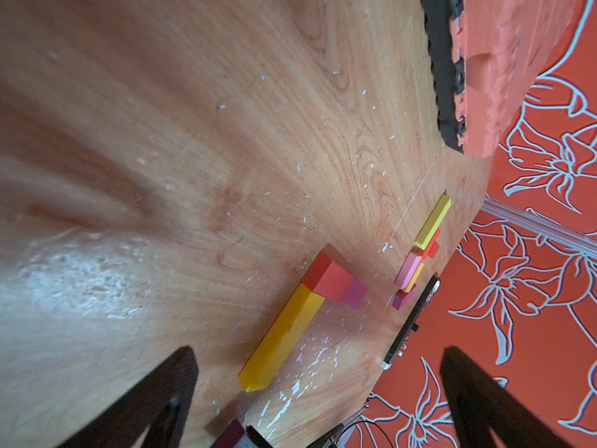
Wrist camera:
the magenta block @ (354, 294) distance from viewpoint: 28 cm
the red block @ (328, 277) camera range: 22 cm
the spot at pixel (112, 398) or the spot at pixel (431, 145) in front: The spot at pixel (112, 398)
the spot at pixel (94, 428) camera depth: 7 cm
